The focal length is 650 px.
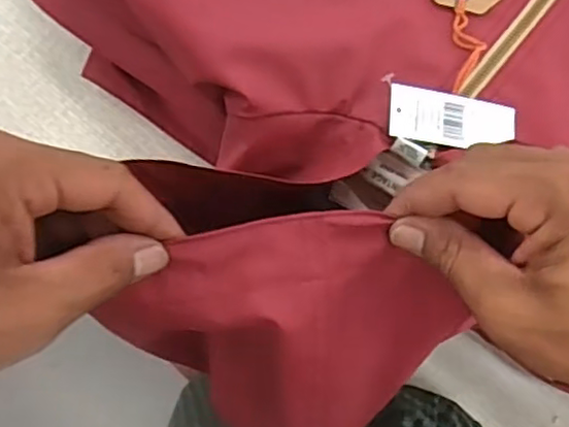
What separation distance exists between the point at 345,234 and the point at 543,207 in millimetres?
84

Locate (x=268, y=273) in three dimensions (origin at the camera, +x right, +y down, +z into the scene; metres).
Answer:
(-0.006, 0.025, 0.270)

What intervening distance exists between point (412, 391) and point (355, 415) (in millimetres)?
94

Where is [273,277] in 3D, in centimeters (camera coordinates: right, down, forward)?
(-0.3, 2.7, 27.0)

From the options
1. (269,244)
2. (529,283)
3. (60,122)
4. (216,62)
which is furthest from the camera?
(60,122)

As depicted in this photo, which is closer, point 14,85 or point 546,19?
point 546,19

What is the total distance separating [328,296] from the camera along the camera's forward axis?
0.273 metres

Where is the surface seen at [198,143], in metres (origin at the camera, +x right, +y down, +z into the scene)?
(-0.059, -0.049, 0.487)

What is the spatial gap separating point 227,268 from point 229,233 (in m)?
0.014

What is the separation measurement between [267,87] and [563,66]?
185 mm

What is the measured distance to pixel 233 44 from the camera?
0.385m

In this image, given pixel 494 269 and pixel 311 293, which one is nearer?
pixel 494 269

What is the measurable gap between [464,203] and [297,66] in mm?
180

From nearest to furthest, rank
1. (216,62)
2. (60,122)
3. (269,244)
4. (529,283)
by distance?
(529,283) → (269,244) → (216,62) → (60,122)

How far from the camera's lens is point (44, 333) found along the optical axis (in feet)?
0.747

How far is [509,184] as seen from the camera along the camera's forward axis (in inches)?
8.90

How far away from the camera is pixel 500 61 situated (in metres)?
0.404

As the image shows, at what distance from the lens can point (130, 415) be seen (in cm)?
124.0

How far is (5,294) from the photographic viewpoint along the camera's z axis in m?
0.218

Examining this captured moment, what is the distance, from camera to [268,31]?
38.8 cm

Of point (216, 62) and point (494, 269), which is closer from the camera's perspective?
point (494, 269)

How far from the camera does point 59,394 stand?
1.231 metres

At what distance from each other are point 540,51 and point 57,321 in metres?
0.323
